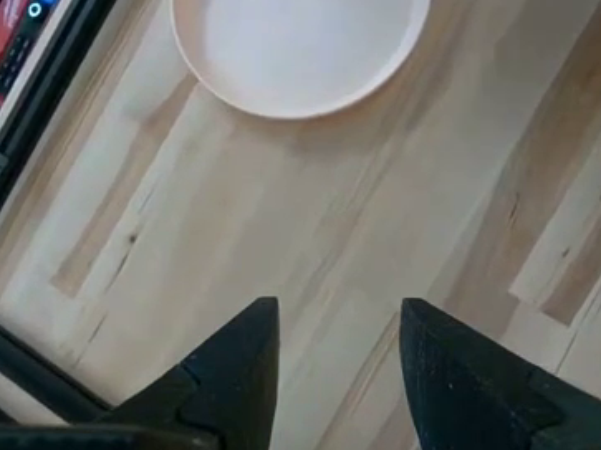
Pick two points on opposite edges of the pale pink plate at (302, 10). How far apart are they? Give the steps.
Physical size ≈ 18.1 cm
Edge pixels: (173, 23), (424, 23)
Size in pixels = 424 - 173 = 251 px
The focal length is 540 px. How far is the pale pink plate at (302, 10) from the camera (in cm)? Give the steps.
Distance from the camera = focal length · physical size / size in pixels = 540 · 18.1 / 251 = 38.9 cm
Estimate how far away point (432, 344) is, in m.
0.09
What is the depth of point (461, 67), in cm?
37.0
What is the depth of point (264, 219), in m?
0.39
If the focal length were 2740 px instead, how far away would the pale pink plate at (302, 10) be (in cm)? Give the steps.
Distance from the camera = focal length · physical size / size in pixels = 2740 · 18.1 / 251 = 197.6 cm
